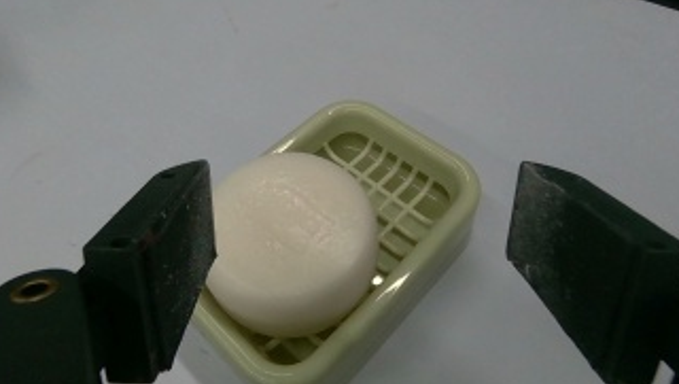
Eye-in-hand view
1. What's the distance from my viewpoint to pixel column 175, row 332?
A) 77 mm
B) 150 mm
A) 77 mm
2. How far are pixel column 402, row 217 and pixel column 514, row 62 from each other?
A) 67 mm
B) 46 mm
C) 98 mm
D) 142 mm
D) 142 mm
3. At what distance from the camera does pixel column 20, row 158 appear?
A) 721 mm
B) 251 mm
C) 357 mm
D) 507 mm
B) 251 mm
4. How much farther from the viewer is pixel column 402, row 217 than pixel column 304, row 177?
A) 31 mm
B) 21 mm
A) 31 mm
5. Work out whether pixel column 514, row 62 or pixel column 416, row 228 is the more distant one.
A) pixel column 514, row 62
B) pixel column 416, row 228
A) pixel column 514, row 62
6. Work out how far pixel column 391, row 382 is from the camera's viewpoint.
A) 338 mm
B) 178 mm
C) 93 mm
B) 178 mm
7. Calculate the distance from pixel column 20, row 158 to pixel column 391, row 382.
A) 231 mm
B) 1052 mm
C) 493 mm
A) 231 mm
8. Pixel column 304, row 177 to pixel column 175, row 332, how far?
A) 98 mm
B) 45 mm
A) 98 mm
